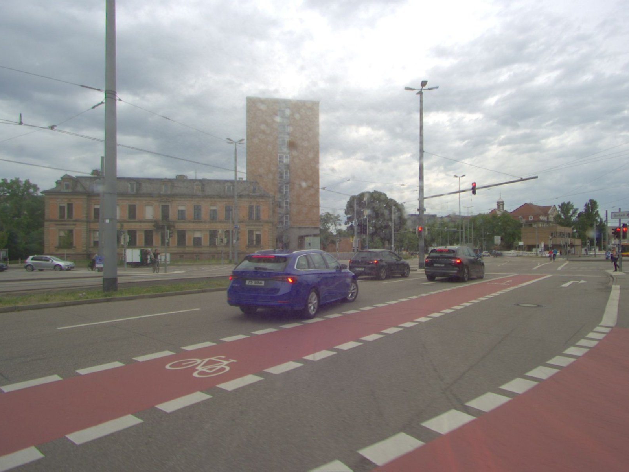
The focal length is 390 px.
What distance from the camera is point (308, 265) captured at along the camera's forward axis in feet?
28.2

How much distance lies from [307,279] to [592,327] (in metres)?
5.70

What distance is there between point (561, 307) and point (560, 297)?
248 centimetres

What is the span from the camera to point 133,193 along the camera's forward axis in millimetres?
65854

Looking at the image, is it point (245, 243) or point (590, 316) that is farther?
point (245, 243)

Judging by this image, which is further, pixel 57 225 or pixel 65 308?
pixel 57 225

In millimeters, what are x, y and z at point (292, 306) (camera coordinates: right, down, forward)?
(-422, 1339, 7676)

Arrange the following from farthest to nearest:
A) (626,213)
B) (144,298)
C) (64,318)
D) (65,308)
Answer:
(626,213) → (144,298) → (65,308) → (64,318)

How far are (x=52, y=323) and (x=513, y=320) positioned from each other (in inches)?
370

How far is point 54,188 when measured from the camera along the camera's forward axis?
6477 centimetres

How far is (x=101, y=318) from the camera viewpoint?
27.5 ft

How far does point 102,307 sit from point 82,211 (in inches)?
2520

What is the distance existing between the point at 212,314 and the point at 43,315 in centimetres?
357

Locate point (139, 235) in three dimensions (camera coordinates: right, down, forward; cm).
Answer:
(-2914, -11, 6629)

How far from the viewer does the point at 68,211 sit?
6465cm

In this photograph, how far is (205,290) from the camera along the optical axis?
1336 cm

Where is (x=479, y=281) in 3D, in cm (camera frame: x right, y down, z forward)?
(783, 208, 1779)

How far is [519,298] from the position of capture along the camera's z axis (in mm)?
11650

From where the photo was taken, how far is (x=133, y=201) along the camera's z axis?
2619 inches

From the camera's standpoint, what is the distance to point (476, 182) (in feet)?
88.8

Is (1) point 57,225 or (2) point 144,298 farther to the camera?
(1) point 57,225

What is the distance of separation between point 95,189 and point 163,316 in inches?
2617

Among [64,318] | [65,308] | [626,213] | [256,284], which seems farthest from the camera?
[626,213]
